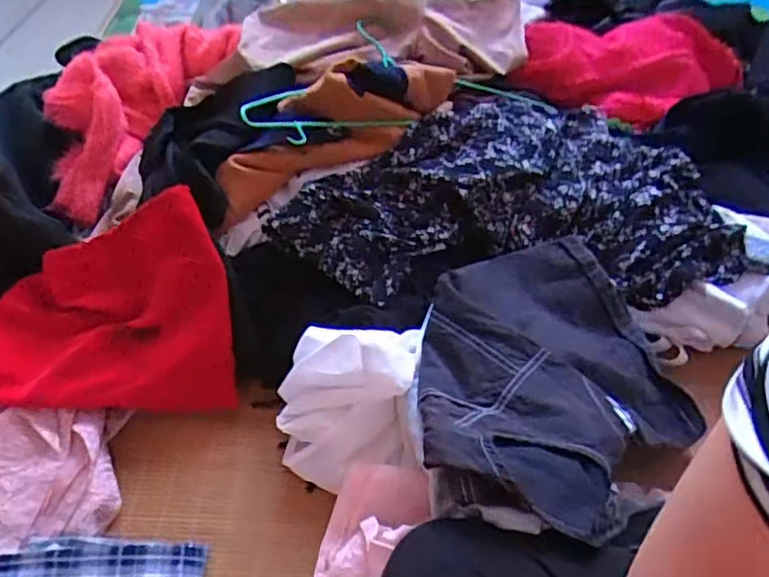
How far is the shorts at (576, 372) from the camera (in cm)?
61.1
